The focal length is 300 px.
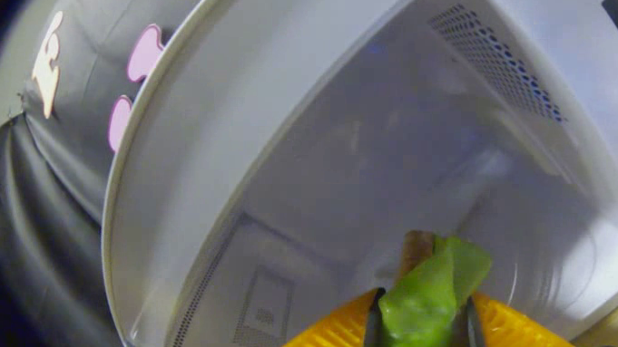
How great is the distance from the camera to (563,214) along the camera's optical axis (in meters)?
0.157

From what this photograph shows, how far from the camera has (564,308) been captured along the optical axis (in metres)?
0.113

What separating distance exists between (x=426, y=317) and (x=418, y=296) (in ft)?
0.035

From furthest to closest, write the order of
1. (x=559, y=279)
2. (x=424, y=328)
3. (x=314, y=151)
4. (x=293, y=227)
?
(x=293, y=227) > (x=314, y=151) > (x=559, y=279) > (x=424, y=328)

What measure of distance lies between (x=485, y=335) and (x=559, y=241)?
0.144 m

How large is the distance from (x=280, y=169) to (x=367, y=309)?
0.270 meters

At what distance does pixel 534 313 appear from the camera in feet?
0.440

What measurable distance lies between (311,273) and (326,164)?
0.510 ft

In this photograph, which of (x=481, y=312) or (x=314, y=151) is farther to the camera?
(x=314, y=151)

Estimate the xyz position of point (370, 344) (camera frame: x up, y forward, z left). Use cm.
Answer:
(-6.7, 8.3, -1.5)

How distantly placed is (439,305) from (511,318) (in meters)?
0.029

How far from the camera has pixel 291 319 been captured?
0.273 m

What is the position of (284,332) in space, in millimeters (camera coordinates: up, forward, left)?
(-176, 255, 40)

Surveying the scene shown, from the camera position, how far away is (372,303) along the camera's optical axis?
0.365 ft

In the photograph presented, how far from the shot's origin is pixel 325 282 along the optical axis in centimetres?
34.4

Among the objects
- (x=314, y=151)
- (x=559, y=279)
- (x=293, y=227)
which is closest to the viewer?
(x=559, y=279)

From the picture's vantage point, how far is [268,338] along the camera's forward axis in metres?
0.233

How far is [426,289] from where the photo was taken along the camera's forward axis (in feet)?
0.326

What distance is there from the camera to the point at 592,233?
0.399 feet

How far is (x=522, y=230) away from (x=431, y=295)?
0.156 m

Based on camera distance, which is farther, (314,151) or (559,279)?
(314,151)

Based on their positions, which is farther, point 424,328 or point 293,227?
point 293,227

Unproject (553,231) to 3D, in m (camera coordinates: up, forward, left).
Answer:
(-0.054, 0.158, -0.178)
